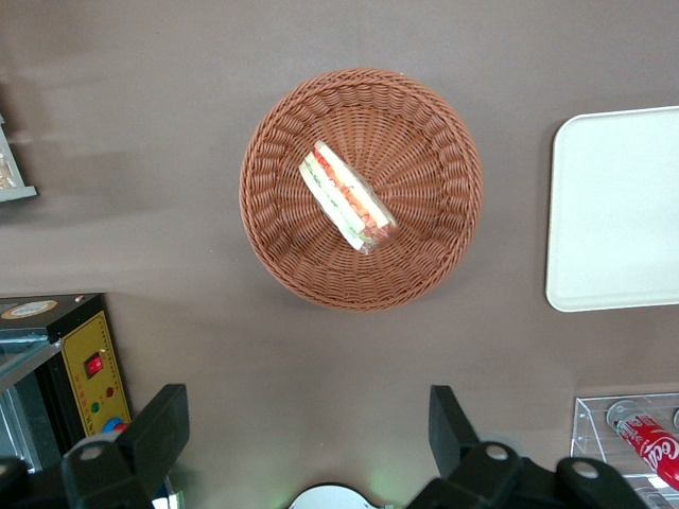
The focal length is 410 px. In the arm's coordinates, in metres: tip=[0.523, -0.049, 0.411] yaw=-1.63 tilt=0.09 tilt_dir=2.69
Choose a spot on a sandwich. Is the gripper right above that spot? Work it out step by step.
Sandwich: at (348, 197)
Going straight down, the gripper lands at: (342, 222)
Error right in the image ≈ 0.009 m
Error up in the image ≈ 0.045 m
Image right, in the arm's axes = (cos(yaw), sin(yaw)) = (cos(-1.63), sin(-1.63)) = (-0.059, -0.998)
Image up, in the arm's axes = (-sin(yaw), cos(yaw)) = (0.998, -0.059)
Move = error right × image right + error up × image up = 0.009 × (-0.059, -0.998) + 0.045 × (0.998, -0.059) = (0.044, -0.012) m
Target = tip + move = (0.523, -0.049) + (0.044, -0.012) = (0.567, -0.061) m
Distance to move = √(0.044² + (-0.012)²) = 0.046 m
Lined up (within 0.02 m)? 0.046 ≥ 0.02, so no
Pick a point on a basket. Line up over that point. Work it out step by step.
Basket: at (285, 159)
Going straight down, the gripper lands at: (342, 222)
Error right in the image ≈ -0.072 m
Error up in the image ≈ 0.085 m
Image right, in the arm's axes = (cos(yaw), sin(yaw)) = (cos(-1.63), sin(-1.63)) = (-0.059, -0.998)
Image up, in the arm's axes = (-sin(yaw), cos(yaw)) = (0.998, -0.059)
Move = error right × image right + error up × image up = -0.072 × (-0.059, -0.998) + 0.085 × (0.998, -0.059) = (0.089, 0.067) m
Target = tip + move = (0.523, -0.049) + (0.089, 0.067) = (0.612, 0.018) m
Distance to move = √(0.089² + 0.067²) = 0.111 m
Lined up before moving (within 0.02 m)? 0.111 ≥ 0.02, so no
